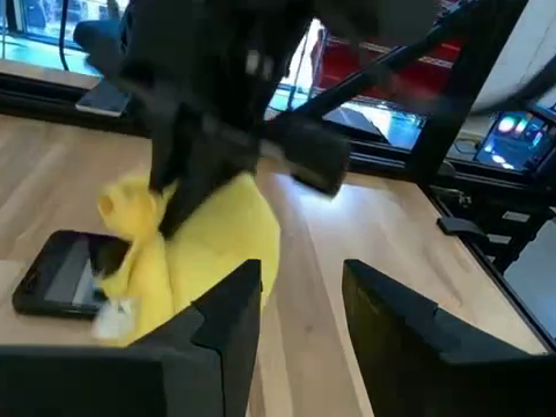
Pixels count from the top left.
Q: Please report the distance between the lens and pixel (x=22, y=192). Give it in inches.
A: Approximately 12.0 inches.
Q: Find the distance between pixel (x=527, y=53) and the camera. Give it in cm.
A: Somewhere near 241.5 centimeters.
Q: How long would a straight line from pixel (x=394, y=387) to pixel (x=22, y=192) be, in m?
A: approx 0.334 meters
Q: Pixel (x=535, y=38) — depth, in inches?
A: Pixel (x=535, y=38) sits about 93.5 inches away.
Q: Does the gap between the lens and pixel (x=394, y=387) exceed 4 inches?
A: no
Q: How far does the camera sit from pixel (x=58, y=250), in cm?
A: It's about 26.2 centimeters away.
